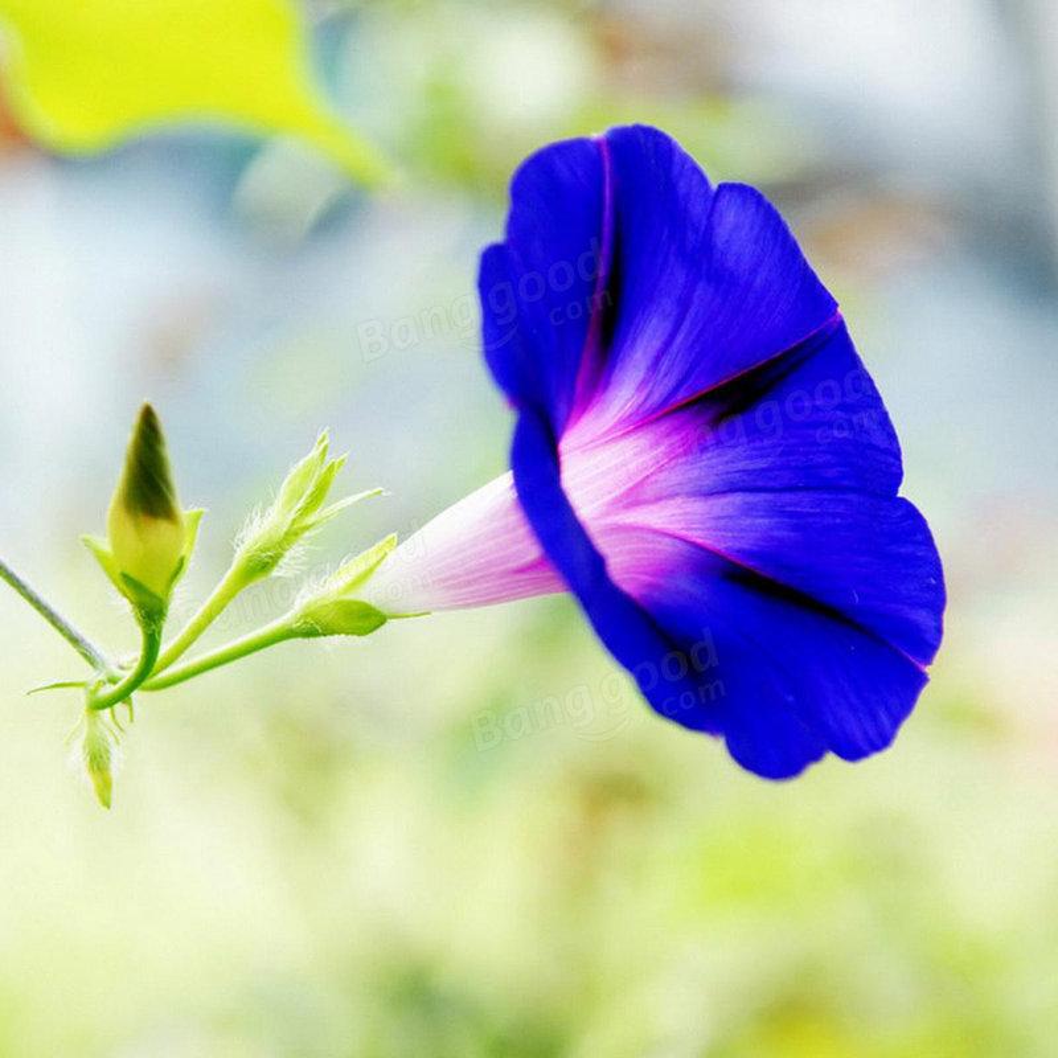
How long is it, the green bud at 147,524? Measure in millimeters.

17 mm.

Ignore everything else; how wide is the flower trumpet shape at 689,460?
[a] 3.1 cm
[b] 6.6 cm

b

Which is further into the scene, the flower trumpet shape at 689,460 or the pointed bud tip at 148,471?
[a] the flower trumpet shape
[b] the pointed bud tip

a

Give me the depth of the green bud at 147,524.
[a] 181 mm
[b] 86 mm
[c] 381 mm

a

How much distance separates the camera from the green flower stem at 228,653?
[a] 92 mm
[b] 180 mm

b

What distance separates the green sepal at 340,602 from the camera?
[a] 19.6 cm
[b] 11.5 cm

a

